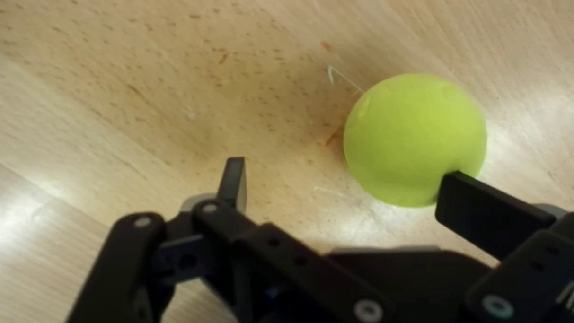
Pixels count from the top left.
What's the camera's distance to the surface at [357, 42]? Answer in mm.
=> 175 millimetres
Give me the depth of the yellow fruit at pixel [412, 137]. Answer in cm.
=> 14.3 centimetres
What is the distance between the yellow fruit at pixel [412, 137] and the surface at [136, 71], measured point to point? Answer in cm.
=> 13.0 centimetres
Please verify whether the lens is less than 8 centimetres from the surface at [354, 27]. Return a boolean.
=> False
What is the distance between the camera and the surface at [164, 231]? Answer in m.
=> 0.104 metres
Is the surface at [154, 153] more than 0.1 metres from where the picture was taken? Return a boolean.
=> True
